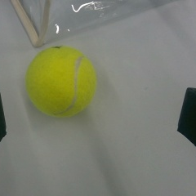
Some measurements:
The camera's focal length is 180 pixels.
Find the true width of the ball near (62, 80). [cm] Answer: 6.3
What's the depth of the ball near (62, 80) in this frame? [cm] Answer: 14.0
